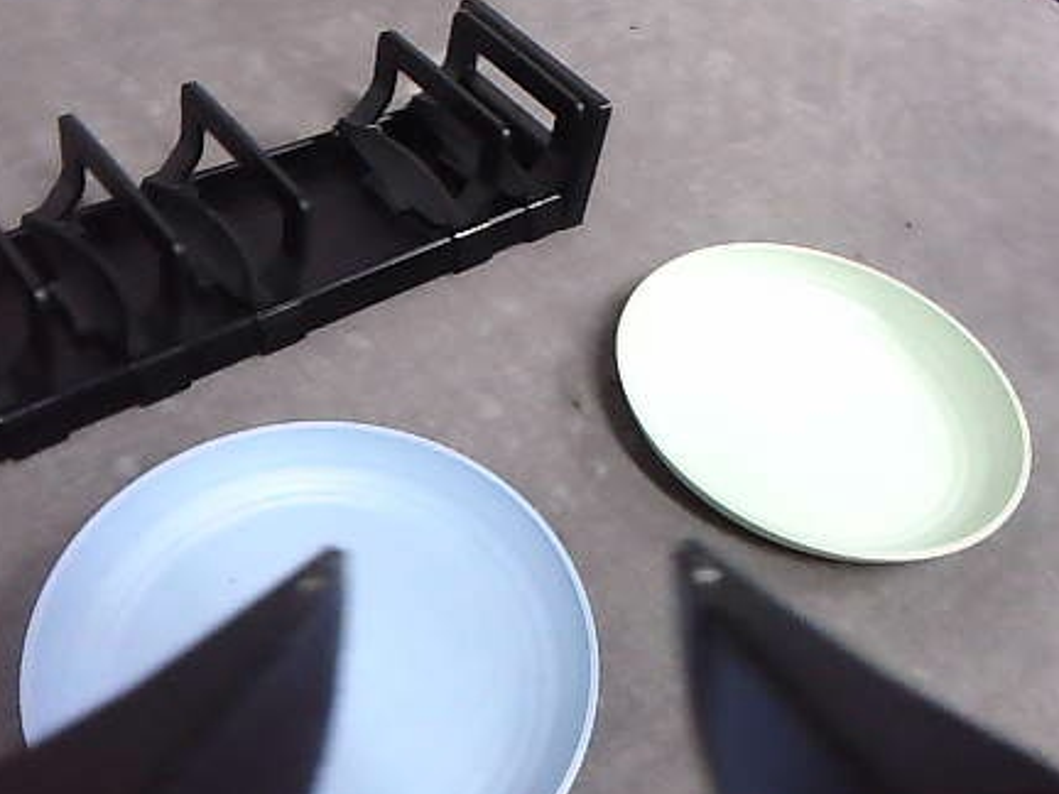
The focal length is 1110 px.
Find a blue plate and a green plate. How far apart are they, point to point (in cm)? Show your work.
Blue plate: pixel (408, 660), depth ≈ 41.8 cm
Green plate: pixel (827, 395), depth ≈ 55.6 cm
Difference across the image ≈ 21.8 cm
Depth difference = 55.6 − 41.8 = 13.8 cm
Distance = √(difference across the image² + depth difference²) = √(21.8² + 13.8²) = 25.8 cm
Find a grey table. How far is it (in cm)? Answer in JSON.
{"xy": [810, 40], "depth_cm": 81.1}
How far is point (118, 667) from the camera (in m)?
0.399
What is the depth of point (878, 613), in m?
0.471
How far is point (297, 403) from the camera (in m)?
0.500
